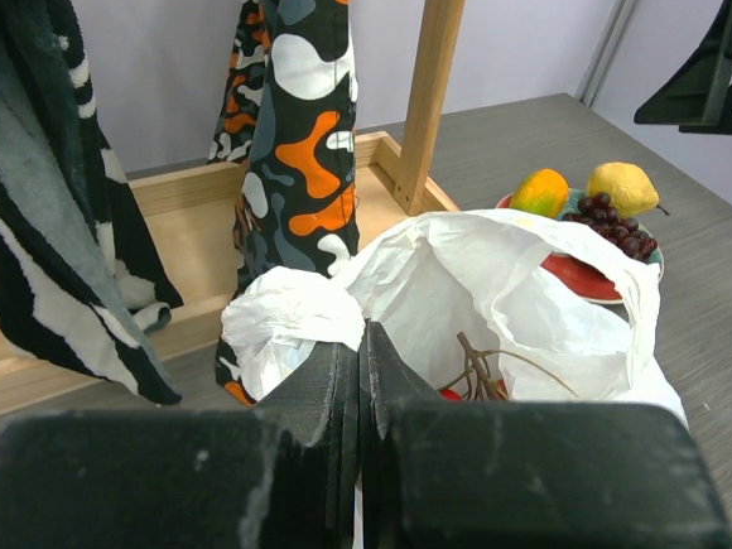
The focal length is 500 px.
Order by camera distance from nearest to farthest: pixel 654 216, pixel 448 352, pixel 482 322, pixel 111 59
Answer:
1. pixel 482 322
2. pixel 448 352
3. pixel 111 59
4. pixel 654 216

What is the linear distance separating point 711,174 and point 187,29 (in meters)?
0.83

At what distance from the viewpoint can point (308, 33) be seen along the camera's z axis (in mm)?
228

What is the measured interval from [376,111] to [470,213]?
0.54 m

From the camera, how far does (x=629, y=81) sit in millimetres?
909

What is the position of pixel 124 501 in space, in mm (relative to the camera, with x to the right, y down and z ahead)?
(-15, 14, 31)

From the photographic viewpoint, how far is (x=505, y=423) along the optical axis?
3.4 centimetres

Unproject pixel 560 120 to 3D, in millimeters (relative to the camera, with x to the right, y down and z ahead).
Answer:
(356, -281, 897)

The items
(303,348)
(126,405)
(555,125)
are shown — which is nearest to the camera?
(303,348)

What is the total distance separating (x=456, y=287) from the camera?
1.234 feet

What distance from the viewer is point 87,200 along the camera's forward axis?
27.9cm

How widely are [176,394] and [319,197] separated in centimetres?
23.5

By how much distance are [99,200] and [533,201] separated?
19.25 inches

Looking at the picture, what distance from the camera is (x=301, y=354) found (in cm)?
11.9

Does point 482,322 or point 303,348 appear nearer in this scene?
point 303,348

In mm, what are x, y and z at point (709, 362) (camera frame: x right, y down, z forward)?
(379, 97, 539)

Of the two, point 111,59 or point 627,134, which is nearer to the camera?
point 111,59

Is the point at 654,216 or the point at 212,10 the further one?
the point at 654,216

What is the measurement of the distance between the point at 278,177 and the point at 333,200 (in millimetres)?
34

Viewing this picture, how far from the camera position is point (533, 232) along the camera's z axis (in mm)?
301

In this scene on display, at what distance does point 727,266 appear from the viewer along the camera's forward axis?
65.5cm

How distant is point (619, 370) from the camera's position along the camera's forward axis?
0.31m

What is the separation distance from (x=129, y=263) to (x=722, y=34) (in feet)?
1.69
